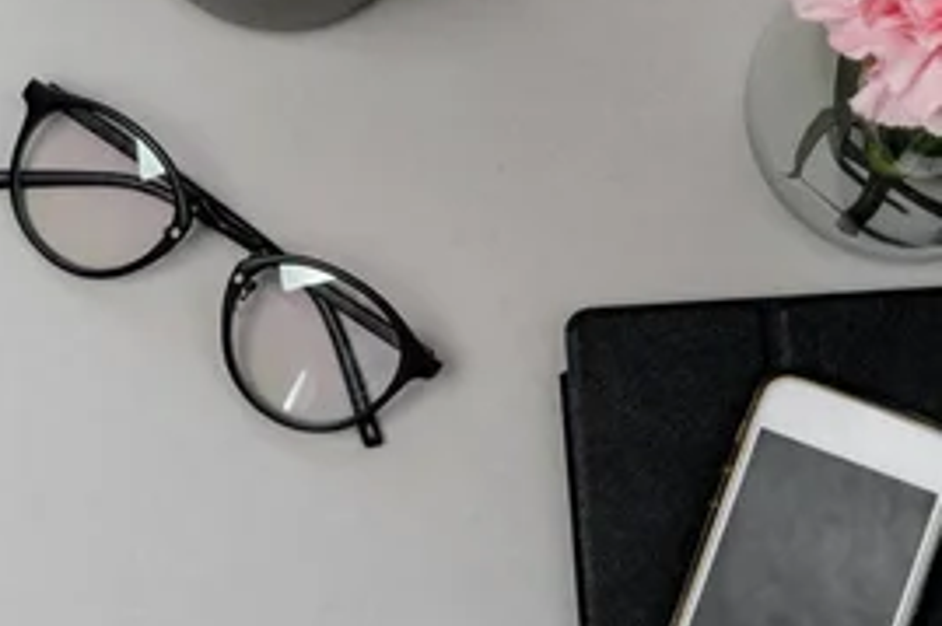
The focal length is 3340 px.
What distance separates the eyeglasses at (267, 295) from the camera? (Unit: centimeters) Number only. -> 93.2
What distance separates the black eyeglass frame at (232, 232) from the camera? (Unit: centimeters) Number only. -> 92.7
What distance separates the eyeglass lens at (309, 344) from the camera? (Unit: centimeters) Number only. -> 93.0
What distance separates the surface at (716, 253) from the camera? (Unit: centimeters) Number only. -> 92.9
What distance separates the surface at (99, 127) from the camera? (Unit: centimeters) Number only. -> 93.5
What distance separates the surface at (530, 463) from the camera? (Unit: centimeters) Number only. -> 92.4
